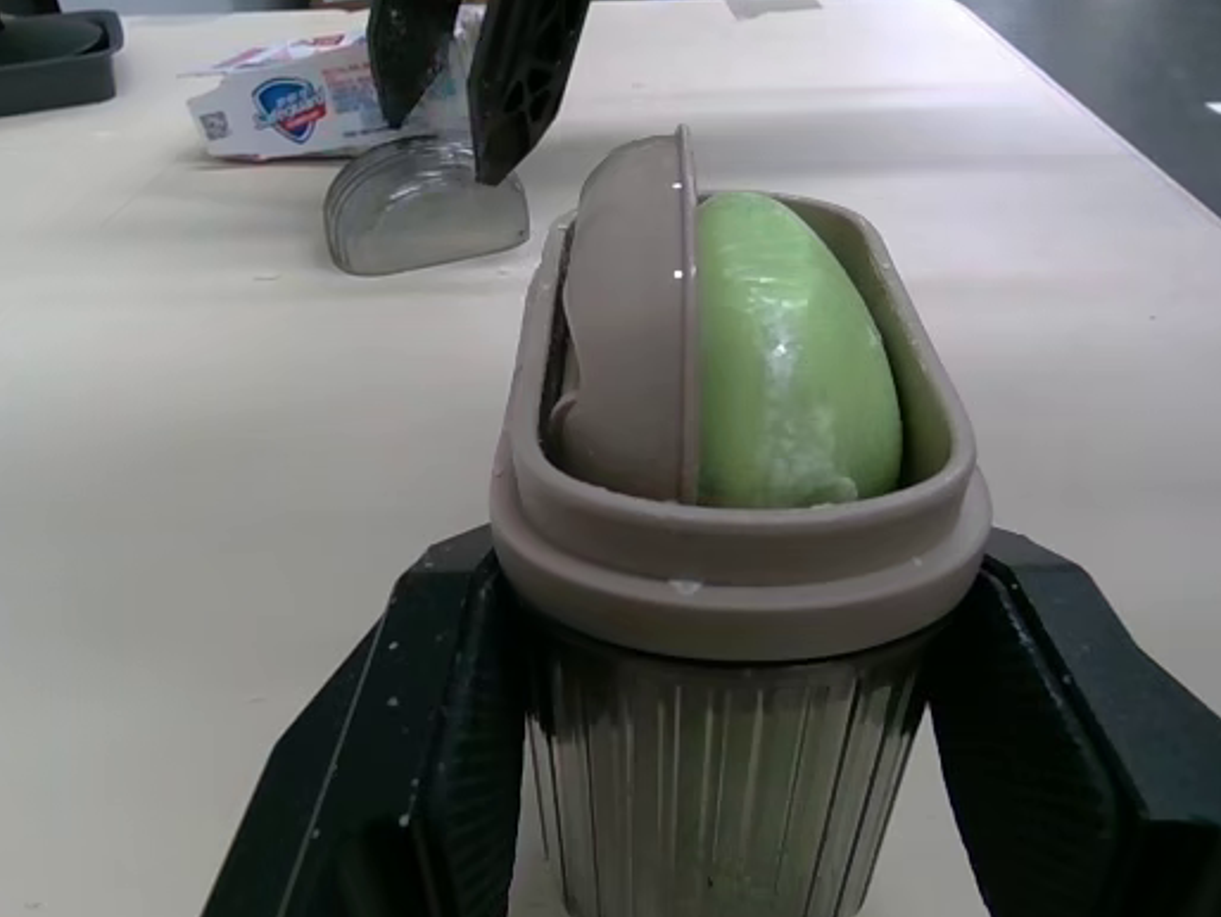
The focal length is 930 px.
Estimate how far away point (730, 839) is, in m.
0.087
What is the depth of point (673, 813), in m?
0.085
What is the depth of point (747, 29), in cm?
53.1
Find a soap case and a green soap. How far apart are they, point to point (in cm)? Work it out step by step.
Soap case: pixel (720, 808), depth ~ 8.3 cm
Green soap: pixel (792, 355), depth ~ 7.6 cm
Offset across the image ~ 4.0 cm
Depth offset = 8.3 - 7.6 = 0.7 cm
Total distance = sqrt(offset across the image**2 + depth offset**2) = sqrt(4.0**2 + 0.7**2) = 4.1 cm
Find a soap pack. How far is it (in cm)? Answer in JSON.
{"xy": [283, 100], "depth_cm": 34.9}
